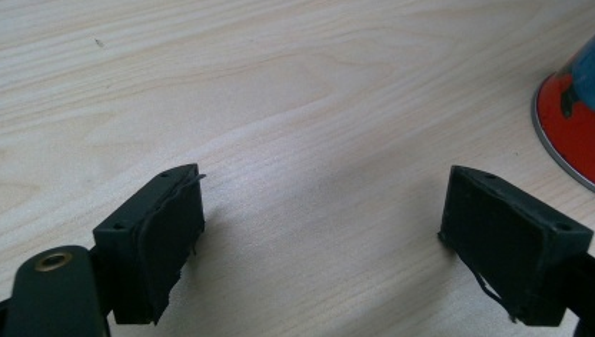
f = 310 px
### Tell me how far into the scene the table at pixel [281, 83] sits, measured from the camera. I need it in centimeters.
13.5 cm

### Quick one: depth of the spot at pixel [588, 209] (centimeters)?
10.8 cm

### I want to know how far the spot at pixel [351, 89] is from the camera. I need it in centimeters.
13.4 cm

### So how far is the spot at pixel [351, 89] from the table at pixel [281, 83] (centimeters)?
3.0 cm

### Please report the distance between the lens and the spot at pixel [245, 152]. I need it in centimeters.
11.7 cm

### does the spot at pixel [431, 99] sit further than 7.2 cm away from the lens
yep

